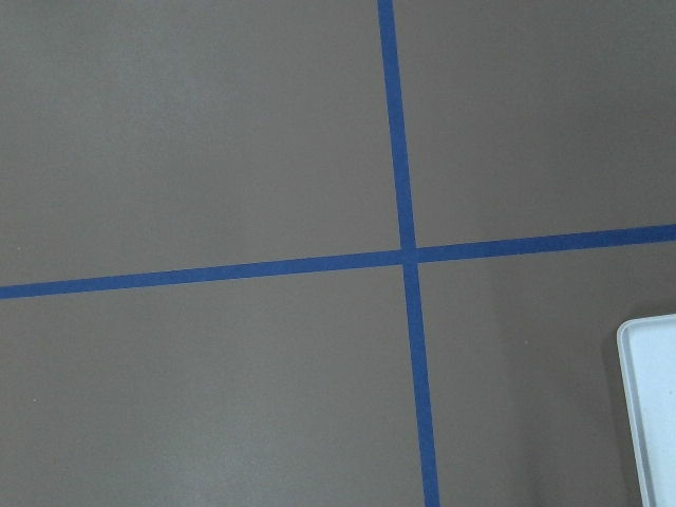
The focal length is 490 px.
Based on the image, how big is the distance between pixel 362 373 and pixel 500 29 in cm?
24.1

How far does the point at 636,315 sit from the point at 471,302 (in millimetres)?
97

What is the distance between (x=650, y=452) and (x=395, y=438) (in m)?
0.154

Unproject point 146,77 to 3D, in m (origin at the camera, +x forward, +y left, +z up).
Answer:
(0.365, 0.143, 0.133)

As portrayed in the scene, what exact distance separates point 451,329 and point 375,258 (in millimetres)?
68

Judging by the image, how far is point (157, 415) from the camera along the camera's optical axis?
369mm

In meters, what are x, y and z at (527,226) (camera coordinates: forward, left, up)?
(0.310, -0.119, 0.019)

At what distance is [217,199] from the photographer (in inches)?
13.98

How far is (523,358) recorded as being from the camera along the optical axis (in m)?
0.312

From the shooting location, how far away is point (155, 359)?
0.368 meters

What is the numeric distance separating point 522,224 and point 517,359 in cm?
8.6

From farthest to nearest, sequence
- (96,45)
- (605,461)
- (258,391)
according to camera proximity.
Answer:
(96,45), (258,391), (605,461)

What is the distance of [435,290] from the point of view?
1.060 ft

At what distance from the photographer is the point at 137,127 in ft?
1.205

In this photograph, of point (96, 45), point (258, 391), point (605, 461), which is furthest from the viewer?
point (96, 45)

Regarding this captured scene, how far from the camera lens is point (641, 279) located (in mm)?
297

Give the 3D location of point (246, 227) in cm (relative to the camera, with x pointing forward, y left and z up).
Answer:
(35.0, 6.6, 2.1)

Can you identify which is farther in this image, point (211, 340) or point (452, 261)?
point (211, 340)

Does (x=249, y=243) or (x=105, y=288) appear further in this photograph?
(x=105, y=288)

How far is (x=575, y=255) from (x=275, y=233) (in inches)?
7.73

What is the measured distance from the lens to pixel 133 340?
372 millimetres

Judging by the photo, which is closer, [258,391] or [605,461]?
[605,461]

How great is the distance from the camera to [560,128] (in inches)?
12.00
